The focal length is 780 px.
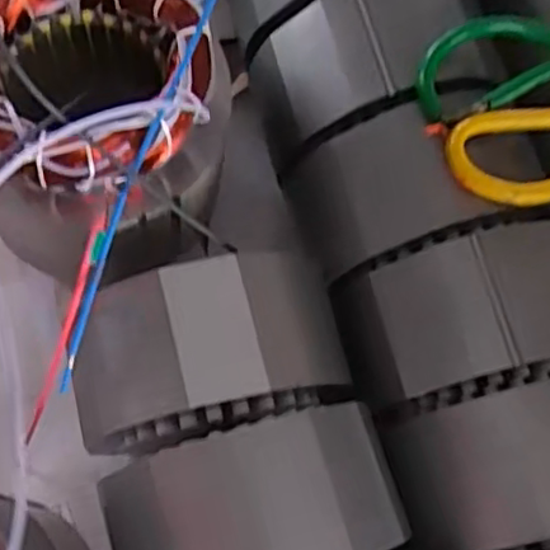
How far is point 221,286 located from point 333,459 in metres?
0.098

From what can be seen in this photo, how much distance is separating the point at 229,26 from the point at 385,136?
0.202 meters

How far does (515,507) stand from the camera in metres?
0.382

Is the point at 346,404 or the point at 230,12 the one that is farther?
the point at 230,12

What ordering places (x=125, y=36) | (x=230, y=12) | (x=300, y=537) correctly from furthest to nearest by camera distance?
(x=230, y=12) > (x=125, y=36) > (x=300, y=537)

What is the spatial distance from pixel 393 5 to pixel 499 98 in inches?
3.48

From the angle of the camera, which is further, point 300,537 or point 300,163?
point 300,163

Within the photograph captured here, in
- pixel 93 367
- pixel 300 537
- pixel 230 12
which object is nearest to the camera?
pixel 300 537

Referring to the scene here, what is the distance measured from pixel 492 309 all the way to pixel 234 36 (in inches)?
11.98

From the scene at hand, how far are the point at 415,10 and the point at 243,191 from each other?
17.3cm

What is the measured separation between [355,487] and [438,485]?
0.053m

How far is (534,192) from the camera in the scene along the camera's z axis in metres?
0.413

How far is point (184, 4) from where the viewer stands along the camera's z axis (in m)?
0.410

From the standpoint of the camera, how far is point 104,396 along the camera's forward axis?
0.379 meters

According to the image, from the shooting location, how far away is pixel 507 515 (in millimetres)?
383

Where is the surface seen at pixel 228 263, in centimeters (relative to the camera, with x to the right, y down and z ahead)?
(-2.3, -0.6, 38.7)

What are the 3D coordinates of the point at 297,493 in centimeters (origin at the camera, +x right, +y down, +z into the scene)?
(1.0, 9.9, 35.5)

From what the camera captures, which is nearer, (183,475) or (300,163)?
(183,475)

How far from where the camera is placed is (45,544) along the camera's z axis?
0.389m

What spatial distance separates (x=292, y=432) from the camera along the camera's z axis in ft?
1.196

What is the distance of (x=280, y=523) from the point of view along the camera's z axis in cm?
34.9

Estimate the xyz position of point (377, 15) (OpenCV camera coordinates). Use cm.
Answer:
(6.0, -15.1, 46.6)

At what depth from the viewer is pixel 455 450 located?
1.297 feet
